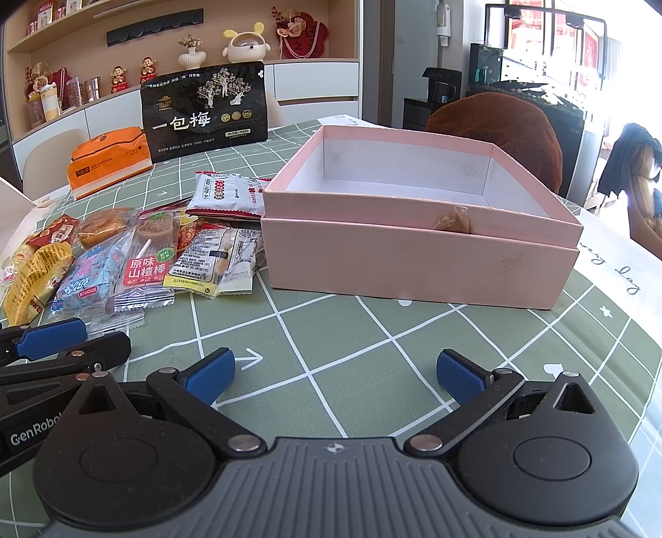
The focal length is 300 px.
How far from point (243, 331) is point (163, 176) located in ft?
1.105

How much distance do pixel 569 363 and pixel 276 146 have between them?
19.43 inches

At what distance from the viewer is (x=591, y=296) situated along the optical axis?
18.9cm

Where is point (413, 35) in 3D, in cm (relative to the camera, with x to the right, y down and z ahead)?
(73.1, -224.3, 211.9)

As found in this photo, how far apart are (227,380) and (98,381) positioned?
0.211 feet

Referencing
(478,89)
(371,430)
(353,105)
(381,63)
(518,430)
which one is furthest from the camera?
(381,63)

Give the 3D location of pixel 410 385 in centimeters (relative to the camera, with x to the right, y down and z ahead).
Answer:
(3.7, 5.2, 14.2)

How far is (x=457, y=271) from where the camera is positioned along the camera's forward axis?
0.571 feet

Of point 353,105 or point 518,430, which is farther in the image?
point 353,105

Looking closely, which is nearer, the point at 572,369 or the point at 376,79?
the point at 572,369

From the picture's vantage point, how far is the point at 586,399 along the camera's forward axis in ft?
0.200

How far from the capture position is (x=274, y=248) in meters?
0.178

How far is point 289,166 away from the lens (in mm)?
196

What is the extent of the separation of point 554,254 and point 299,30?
64.92 inches

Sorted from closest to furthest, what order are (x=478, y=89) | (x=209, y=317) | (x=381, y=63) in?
(x=209, y=317)
(x=478, y=89)
(x=381, y=63)

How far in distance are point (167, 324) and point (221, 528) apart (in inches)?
6.50

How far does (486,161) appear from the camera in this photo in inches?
11.73

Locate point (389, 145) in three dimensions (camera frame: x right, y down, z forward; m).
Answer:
(0.061, -0.147, 0.314)

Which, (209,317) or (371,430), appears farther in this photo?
(209,317)

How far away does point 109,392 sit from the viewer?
62mm

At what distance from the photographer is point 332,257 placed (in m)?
0.178

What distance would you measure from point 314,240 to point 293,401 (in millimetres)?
87

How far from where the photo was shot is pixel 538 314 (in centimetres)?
17.7
